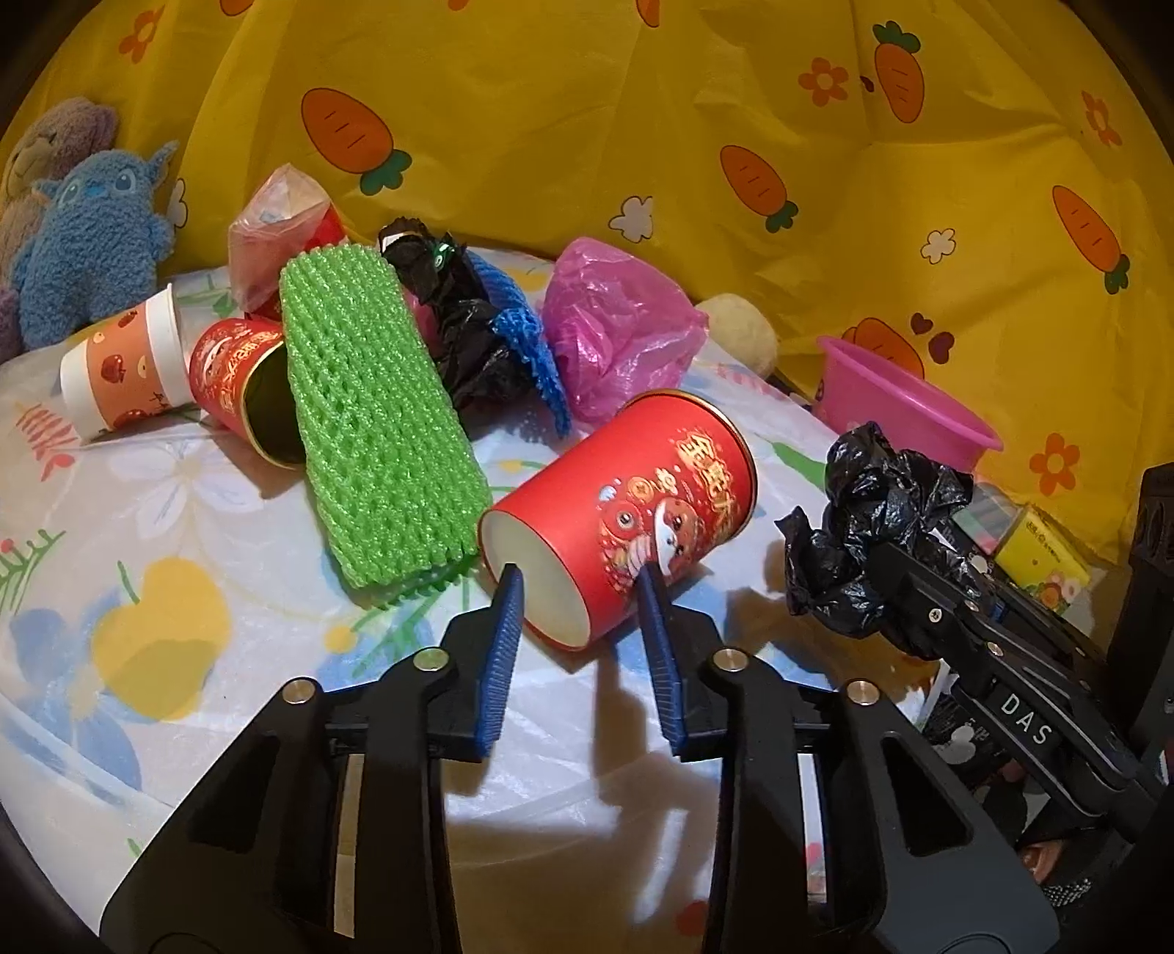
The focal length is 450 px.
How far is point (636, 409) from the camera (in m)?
0.161
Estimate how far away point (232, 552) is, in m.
0.129
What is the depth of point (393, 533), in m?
0.132
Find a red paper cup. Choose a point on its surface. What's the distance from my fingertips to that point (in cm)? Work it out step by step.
Where the fingertips would meet: at (580, 584), depth ≈ 13.1 cm
Red paper cup: at (639, 507), depth ≈ 12.9 cm
Forward = object depth − fingertip depth = 12.9 − 13.1 = -0.2 cm
Right of the fingertips ≈ 1.7 cm
Down from the fingertips ≈ -2.3 cm
Total distance = √(forward² + right² + down²) = √((-0.2)² + 1.7² + (-2.3)²) = 2.9 cm
